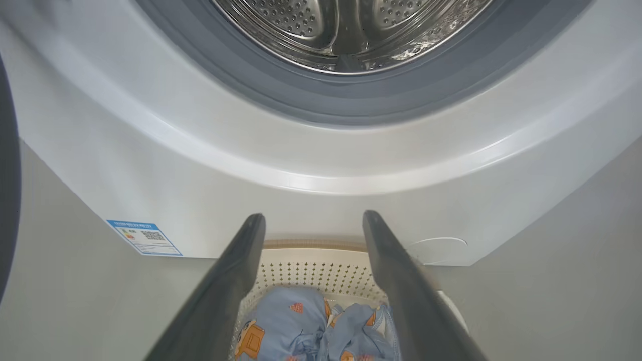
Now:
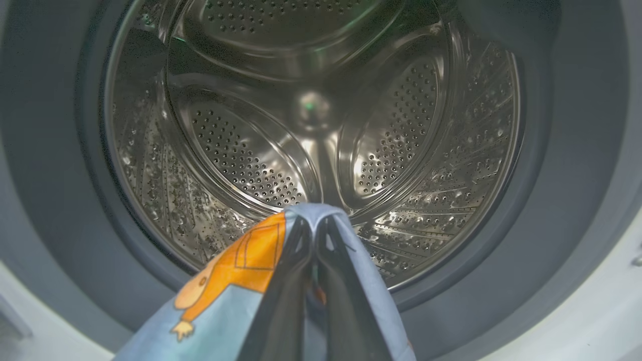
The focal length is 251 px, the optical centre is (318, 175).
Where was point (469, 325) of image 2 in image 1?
[509, 51]
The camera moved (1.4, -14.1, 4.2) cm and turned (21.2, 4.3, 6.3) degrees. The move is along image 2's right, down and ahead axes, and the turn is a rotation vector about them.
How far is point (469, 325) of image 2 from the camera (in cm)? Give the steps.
Same point in image 1: (509, 51)
Lens distortion: too large to triangulate
Depth ≈ 17.4 cm
